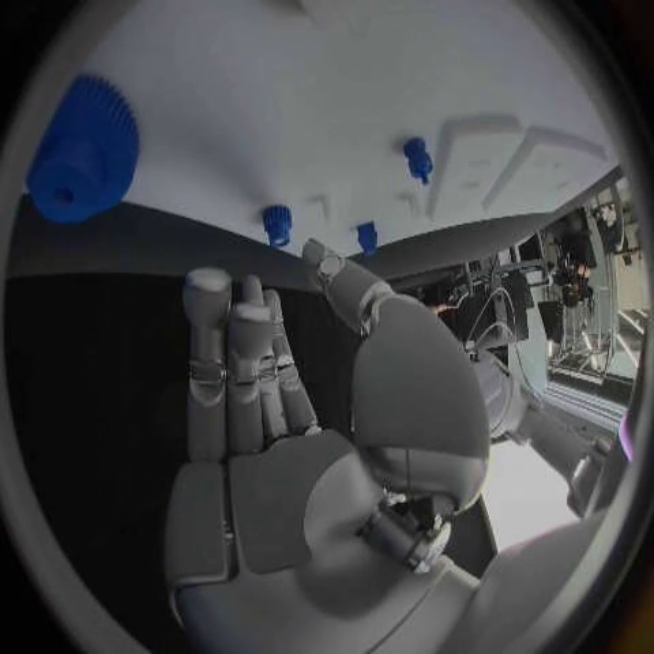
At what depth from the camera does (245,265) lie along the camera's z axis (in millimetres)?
234

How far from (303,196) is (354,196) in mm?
41

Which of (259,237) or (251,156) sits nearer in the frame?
(251,156)

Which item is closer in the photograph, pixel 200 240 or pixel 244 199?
pixel 244 199

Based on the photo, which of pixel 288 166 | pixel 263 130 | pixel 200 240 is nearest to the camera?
pixel 263 130

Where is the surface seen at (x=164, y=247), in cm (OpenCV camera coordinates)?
(-15.0, -6.0, 12.9)

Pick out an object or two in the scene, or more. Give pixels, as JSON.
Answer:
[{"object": "large blue gear", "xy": [83, 151]}]

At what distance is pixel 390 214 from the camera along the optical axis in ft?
0.529

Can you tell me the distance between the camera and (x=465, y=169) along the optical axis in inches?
3.36

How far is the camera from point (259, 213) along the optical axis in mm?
124

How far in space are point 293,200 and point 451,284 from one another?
1.498 meters

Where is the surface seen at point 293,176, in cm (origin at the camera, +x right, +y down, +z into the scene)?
(-1.7, -7.3, 9.6)

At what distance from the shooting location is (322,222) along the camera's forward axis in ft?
0.521

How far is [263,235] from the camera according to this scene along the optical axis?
0.511ft

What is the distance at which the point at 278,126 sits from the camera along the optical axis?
0.062 meters

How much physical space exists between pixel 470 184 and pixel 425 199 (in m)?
0.042

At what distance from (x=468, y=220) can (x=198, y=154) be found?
27.1 cm

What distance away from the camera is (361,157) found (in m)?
0.089
